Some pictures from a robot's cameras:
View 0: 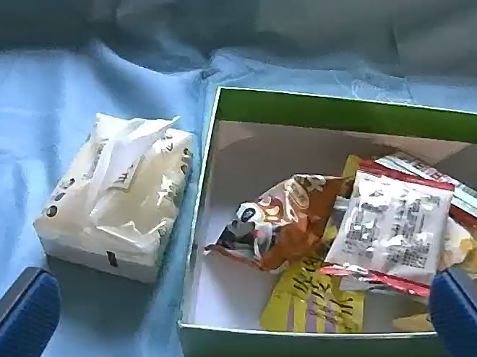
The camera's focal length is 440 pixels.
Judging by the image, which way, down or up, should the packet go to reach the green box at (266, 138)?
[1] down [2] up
[2]
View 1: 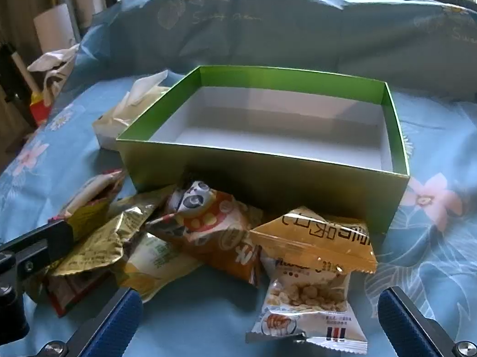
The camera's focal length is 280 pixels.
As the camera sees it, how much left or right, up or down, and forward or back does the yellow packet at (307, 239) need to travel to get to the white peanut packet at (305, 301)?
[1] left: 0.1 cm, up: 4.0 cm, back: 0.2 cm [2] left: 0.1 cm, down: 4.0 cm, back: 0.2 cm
[2]
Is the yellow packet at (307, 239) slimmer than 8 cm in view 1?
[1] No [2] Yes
[2]
